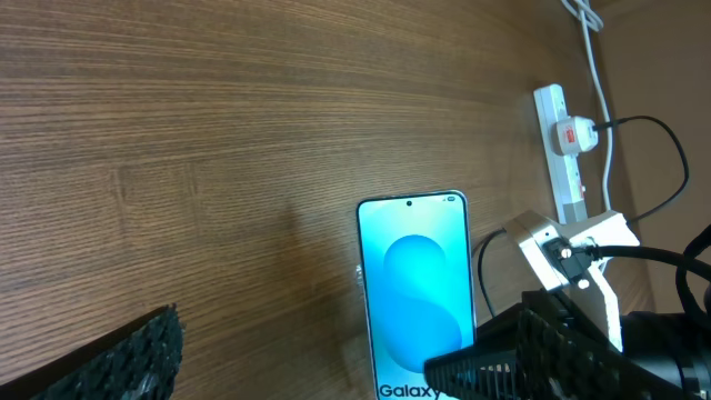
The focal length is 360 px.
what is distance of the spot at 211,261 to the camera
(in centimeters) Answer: 20.8 cm
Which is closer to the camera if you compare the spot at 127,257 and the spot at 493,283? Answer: the spot at 127,257
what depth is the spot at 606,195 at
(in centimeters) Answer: 65.4 cm
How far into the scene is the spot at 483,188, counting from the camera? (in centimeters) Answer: 40.0 cm
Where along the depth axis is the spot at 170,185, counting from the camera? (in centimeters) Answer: 20.0 cm
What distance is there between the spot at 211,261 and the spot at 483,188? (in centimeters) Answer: 30.0 cm
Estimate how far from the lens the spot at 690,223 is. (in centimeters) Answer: 69.9 cm
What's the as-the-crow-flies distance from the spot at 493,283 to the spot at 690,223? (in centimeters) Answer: 59.7 cm
